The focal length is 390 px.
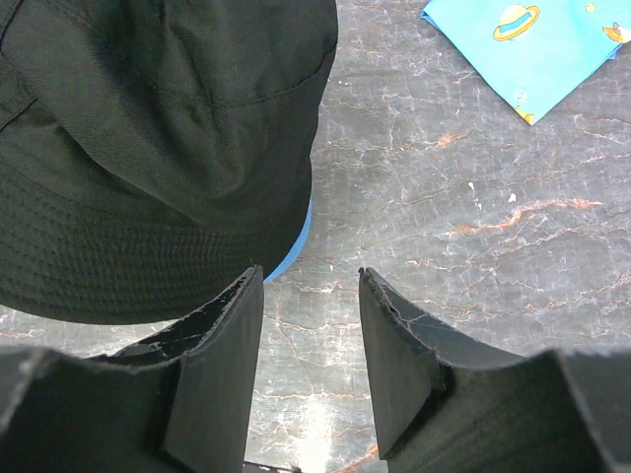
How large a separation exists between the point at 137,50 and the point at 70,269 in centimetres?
10.1

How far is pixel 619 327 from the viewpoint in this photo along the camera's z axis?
407 mm

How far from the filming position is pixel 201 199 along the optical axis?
181 millimetres

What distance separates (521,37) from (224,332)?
1.629ft

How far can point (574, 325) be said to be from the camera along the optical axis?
405 mm

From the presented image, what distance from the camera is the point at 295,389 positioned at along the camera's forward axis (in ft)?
1.264

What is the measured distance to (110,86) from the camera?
14.3cm

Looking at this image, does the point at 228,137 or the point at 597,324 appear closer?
the point at 228,137

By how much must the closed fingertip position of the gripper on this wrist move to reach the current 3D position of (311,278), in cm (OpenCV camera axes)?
(-0.3, 2.5, 25.2)

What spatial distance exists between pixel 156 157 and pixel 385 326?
11.8 cm

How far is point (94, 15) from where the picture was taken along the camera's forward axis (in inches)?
5.30

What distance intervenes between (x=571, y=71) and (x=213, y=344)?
1.676 ft

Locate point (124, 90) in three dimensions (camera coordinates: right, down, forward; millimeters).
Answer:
(-73, -57, 146)

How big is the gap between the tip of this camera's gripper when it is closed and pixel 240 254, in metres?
0.082

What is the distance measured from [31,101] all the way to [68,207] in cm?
4.5

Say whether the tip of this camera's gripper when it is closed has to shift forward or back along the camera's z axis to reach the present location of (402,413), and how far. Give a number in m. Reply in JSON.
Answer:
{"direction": "back", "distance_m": 0.073}

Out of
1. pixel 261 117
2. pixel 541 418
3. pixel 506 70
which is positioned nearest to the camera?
pixel 541 418

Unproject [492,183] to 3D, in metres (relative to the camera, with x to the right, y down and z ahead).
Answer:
(0.195, -0.059, 0.422)

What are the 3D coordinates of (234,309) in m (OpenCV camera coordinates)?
(-0.021, 0.019, 0.101)

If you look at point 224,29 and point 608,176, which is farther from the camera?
point 608,176

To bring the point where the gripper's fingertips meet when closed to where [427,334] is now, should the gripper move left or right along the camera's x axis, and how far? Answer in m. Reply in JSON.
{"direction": "right", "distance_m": 0.027}

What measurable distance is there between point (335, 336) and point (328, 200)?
0.142 metres

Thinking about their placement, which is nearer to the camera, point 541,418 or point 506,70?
point 541,418

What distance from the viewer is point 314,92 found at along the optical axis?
0.195 metres

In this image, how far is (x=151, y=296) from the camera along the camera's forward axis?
0.196 metres

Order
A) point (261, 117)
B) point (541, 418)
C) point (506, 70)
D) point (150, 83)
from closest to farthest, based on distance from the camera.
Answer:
point (541, 418) → point (150, 83) → point (261, 117) → point (506, 70)

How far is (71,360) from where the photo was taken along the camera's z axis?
36 mm
